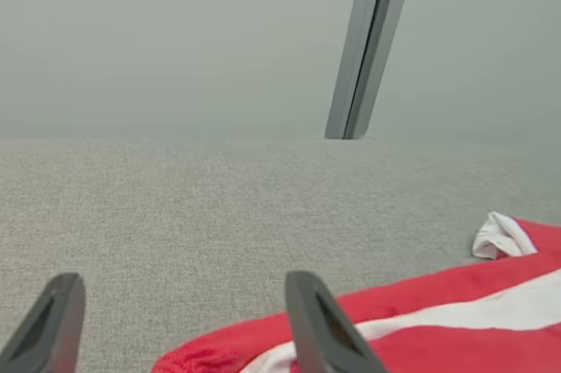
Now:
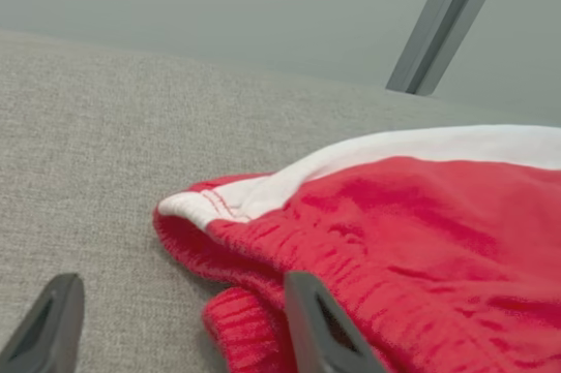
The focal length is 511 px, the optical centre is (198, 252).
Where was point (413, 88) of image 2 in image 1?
[348, 134]
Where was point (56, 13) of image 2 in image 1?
[45, 121]
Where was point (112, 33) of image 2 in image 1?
[92, 129]
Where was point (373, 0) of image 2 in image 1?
[296, 72]
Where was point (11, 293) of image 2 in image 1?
[33, 286]
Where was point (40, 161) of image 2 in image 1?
[43, 216]
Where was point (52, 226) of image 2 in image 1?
[54, 250]
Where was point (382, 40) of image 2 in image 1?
[311, 101]
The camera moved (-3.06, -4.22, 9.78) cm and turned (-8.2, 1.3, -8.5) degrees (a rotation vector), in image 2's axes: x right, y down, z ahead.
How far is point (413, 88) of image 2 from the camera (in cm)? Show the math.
Same point in image 1: (348, 134)
Lens distortion: small
With the camera's turn undone = (348, 134) rotated by (8.2, -1.3, 8.5) degrees = (363, 79)
Parallax in x = 363 - 413 = -50 px
Pixels from centre = 363 - 198 = 165 px
Depth = (focal length × move right - pixels from centre × move ahead) / parallax = (511 × (-3.06) - 165 × 9.78) / (-50) = (-1563.66 - 1613.7) / (-50) = -3177.36 / (-50) = 63.5 cm
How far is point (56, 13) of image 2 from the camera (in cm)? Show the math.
Same point in image 1: (45, 121)
Lens distortion: small
With the camera's turn undone = (45, 121) rotated by (8.2, -1.3, 8.5) degrees = (52, 15)
Parallax in x = 52 - 56 = -4 px, too small to triangulate
Depth ≈ 53.4 cm
